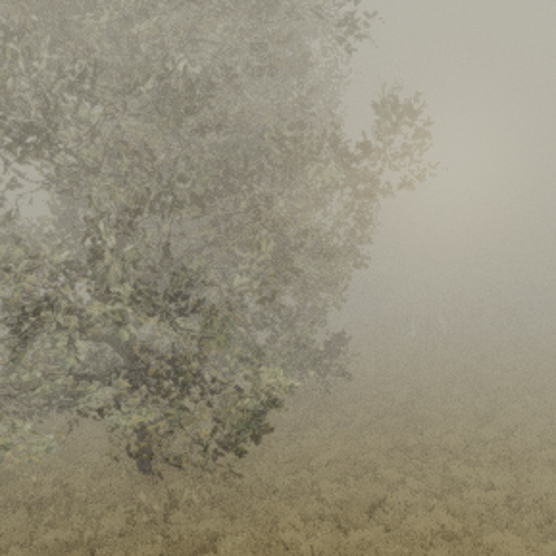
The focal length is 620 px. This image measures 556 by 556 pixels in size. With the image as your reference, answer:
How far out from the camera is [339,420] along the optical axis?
2093 cm

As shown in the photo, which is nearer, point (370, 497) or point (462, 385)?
point (370, 497)

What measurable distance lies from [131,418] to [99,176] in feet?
15.9

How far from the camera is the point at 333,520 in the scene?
42.0 feet

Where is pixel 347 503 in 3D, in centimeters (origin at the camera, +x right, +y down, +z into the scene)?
(160, 505, 1334)

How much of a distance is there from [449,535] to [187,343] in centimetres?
639

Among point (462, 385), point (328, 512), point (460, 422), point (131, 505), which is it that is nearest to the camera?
point (328, 512)

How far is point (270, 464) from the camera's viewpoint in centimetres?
1639

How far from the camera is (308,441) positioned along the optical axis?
17.9 m

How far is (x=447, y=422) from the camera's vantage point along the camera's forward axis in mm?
19659

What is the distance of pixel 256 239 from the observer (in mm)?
12405

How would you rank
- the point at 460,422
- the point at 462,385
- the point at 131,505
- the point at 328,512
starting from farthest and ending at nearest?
1. the point at 462,385
2. the point at 460,422
3. the point at 131,505
4. the point at 328,512

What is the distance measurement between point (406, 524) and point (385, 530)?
0.49 m

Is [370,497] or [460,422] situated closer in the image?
[370,497]

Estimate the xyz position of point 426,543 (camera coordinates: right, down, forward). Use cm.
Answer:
(285, 507, 1120)

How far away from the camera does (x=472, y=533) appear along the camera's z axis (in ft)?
36.8

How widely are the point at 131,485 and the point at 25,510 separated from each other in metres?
2.73

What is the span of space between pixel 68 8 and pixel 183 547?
1020 cm

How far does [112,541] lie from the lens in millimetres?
12330

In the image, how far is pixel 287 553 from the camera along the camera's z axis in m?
10.7

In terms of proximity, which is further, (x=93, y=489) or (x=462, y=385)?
(x=462, y=385)
